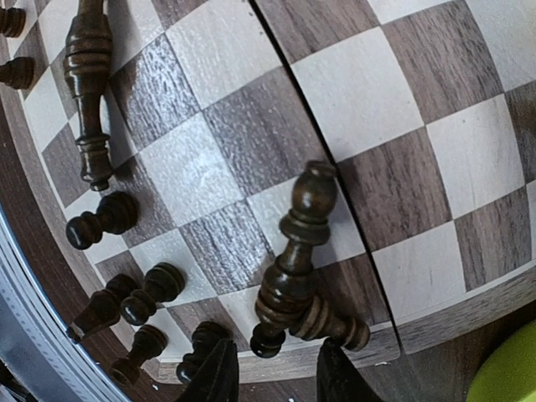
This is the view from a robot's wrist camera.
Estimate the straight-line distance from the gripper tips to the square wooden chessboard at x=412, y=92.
95 mm
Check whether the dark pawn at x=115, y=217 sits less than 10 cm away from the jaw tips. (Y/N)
Y
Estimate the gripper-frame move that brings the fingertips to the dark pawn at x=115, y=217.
58 mm to the left, 44 mm up, 19 mm forward
